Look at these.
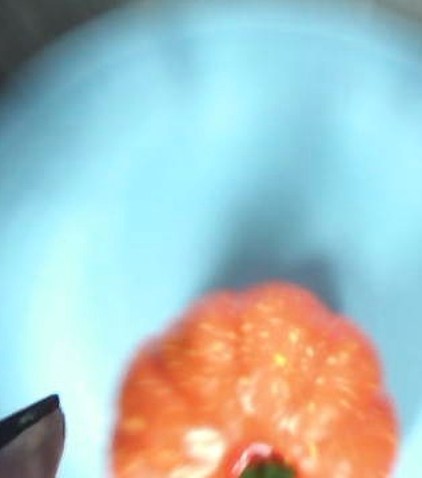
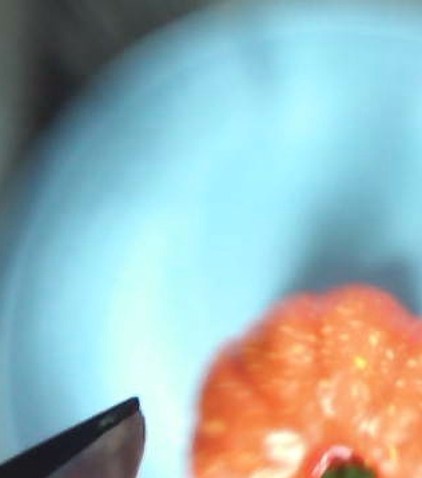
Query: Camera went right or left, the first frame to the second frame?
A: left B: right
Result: A
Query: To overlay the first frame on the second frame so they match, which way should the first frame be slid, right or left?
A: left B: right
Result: B
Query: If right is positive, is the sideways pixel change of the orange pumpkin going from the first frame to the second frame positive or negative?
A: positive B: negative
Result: A
